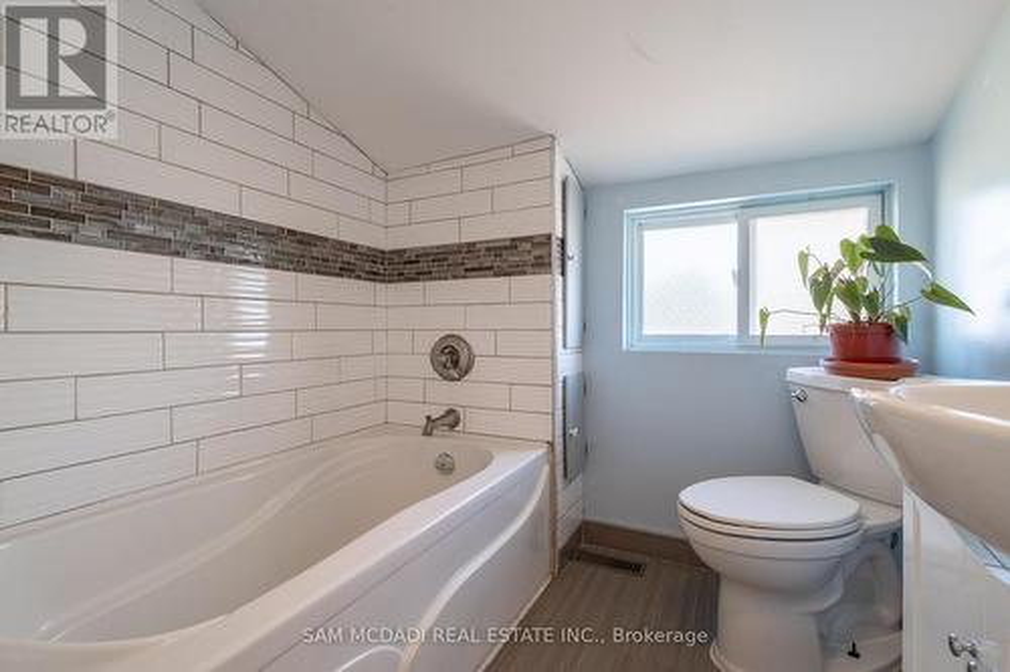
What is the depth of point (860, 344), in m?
1.284
